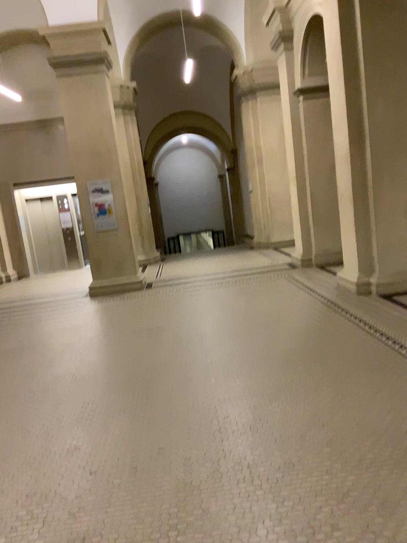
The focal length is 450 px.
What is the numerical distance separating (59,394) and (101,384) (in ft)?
1.14

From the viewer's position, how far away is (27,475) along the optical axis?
8.58ft

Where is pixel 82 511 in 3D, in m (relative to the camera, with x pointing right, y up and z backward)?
(-0.60, -1.22, -2.23)

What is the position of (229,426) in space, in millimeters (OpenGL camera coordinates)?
(168, -1023, -2859)

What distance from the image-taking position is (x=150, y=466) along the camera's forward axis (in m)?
2.53

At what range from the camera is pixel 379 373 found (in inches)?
130

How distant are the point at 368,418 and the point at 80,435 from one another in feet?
6.09

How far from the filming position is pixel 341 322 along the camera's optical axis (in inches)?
178

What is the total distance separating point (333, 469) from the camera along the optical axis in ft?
7.58

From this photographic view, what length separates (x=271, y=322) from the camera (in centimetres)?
483

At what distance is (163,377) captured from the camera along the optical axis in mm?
3781

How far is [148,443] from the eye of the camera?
278 cm

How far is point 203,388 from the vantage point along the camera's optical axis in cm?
348

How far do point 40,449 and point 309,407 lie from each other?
1763mm

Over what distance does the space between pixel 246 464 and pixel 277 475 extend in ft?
0.64

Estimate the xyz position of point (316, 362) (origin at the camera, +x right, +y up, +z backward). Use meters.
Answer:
(0.92, -0.79, -3.64)
